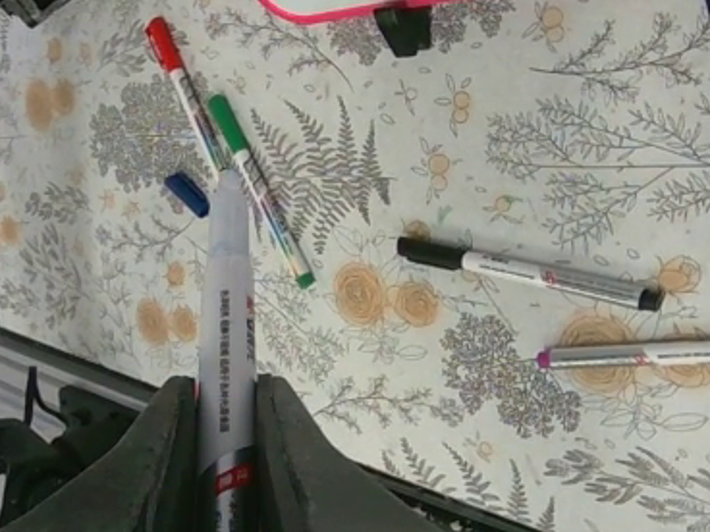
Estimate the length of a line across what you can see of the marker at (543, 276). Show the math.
Actual span ≈ 13.9 cm
Edge pixels: (399, 246), (661, 301)
Span in pixels = √((661 - 399)² + (301 - 246)²) = 268 px
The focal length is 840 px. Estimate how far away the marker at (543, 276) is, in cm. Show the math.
Depth = focal length × actual span / span in pixels = 840 × 13.9 / 268 = 43.6 cm
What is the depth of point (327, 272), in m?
0.531
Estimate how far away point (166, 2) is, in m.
0.583
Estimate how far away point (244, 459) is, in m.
0.128
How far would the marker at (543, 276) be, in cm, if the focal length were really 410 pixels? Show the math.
Depth = focal length × actual span / span in pixels = 410 × 13.9 / 268 = 21.3 cm
